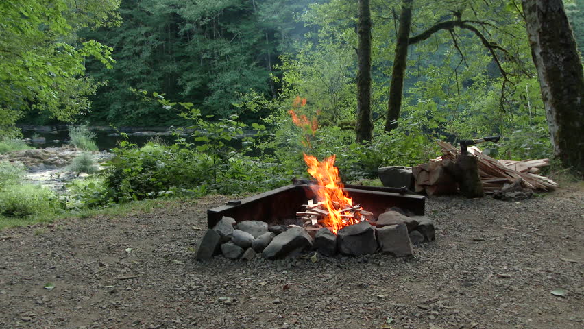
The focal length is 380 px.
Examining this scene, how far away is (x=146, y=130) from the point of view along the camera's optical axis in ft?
107

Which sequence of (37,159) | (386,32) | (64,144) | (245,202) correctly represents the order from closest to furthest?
(245,202)
(386,32)
(37,159)
(64,144)

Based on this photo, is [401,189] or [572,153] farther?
[572,153]

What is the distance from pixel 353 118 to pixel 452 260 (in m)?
14.3

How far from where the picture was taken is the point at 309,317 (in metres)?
2.12

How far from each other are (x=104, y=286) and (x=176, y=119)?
104ft

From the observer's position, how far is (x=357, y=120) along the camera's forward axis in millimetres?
8641

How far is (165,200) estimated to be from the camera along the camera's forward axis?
17.3 feet

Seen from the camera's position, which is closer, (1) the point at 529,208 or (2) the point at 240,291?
(2) the point at 240,291

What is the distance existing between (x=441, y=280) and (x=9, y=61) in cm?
820

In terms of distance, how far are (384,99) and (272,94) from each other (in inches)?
569

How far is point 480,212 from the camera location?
4.04 meters

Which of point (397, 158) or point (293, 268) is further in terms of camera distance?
point (397, 158)

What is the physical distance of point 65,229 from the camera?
399cm

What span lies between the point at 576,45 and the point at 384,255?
4.55 metres

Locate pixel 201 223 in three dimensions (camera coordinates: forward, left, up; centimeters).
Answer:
(404, 95, -63)

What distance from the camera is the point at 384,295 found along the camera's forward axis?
231 cm

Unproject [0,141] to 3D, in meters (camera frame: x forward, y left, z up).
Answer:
(17.98, 13.70, 1.08)

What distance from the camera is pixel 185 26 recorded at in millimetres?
34469

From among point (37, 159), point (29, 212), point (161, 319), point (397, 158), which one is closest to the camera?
point (161, 319)

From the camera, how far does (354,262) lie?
279cm

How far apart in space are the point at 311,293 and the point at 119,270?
59.5 inches

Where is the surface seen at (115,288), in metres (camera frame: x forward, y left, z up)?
(2.60, 1.20, -0.84)
